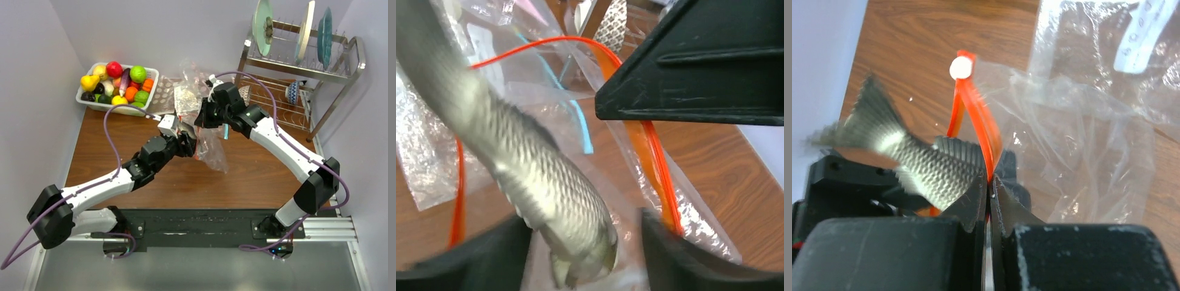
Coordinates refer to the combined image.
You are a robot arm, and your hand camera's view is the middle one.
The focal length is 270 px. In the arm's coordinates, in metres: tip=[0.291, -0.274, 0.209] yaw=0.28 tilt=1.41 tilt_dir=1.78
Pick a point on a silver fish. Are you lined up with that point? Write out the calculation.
Silver fish: pixel (513, 160)
Where the gripper would land if lowered straight down: (526, 278)
Gap right in the image: about -0.044 m
Gap up in the image: about -0.003 m
Image right, in the arm's axes = (cos(yaw), sin(yaw)) = (cos(0.28), sin(0.28)) = (0.961, 0.276)
Image up, in the arm's axes = (-sin(yaw), cos(yaw)) = (-0.276, 0.961)
Move = gap right * image right + gap up * image up = -0.044 * (0.961, 0.276) + (-0.003) * (-0.276, 0.961) = (-0.041, -0.015) m
New position = tip + move = (0.291, -0.274) + (-0.041, -0.015) = (0.250, -0.289) m
Length of the move = sqrt((-0.041)^2 + (-0.015)^2) = 0.044 m
Lined up (within 0.02 m)? 0.044 >= 0.02, so no
